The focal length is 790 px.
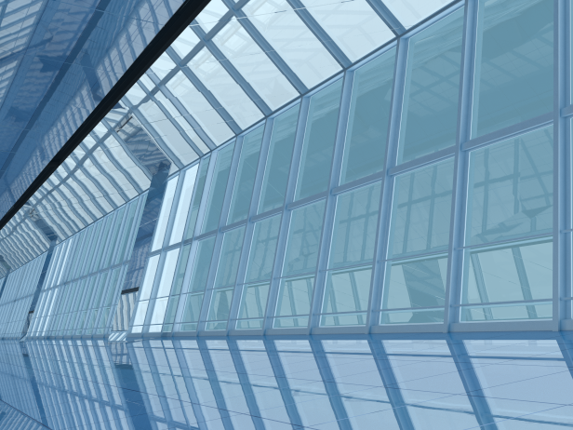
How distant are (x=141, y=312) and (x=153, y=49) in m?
12.6

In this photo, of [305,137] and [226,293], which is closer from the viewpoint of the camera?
[226,293]

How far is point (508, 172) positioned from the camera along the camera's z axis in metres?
44.6

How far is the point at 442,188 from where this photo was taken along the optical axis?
1642 inches

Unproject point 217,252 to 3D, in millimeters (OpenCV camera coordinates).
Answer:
(-1619, 793, 19903)

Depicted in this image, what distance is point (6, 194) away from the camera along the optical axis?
2015 centimetres

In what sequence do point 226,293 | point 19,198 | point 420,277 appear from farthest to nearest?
point 420,277, point 226,293, point 19,198

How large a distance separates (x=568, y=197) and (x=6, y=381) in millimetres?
8108

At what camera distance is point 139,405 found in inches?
276

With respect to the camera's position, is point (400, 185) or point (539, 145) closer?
point (400, 185)

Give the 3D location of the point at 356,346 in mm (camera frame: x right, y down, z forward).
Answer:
(833, 1449, 10065)

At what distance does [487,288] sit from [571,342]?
3569 centimetres

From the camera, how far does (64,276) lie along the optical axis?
3967 cm

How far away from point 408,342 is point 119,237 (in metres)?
22.7

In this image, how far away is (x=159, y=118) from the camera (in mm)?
14488

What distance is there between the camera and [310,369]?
26.6 ft

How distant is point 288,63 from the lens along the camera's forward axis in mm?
12712

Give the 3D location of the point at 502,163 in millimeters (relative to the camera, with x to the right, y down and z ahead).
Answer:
(12022, -2721, 44577)

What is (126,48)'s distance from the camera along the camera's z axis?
31.1 feet

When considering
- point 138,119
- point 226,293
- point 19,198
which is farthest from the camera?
point 226,293

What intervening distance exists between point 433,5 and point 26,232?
76.4ft

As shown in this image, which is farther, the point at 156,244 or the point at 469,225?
the point at 469,225

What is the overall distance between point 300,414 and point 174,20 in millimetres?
4999
